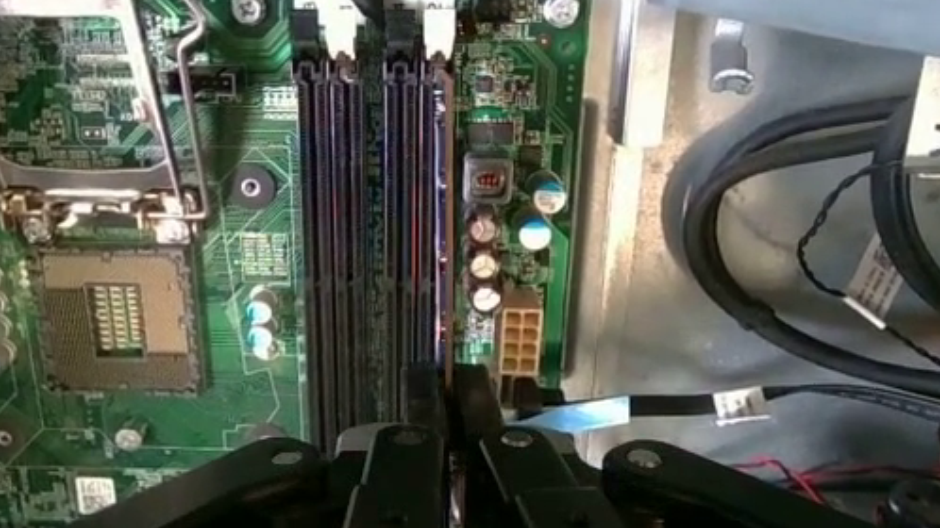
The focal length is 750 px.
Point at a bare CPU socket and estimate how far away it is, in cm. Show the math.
Position in the image: (121, 312)
Edges: (44, 320), (195, 320)
Span in the image = 195 - 44 = 151 px
Actual span ≈ 4.0 cm
Distance from the camera = focal length * actual span / span in the image = 750 * 4.0 / 151 = 19.9 cm
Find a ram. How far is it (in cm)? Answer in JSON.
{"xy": [444, 229], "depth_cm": 17.7}
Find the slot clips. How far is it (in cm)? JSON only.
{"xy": [427, 25], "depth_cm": 15.4}
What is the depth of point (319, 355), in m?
0.193
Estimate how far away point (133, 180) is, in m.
0.177
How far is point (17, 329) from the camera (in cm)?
19.7
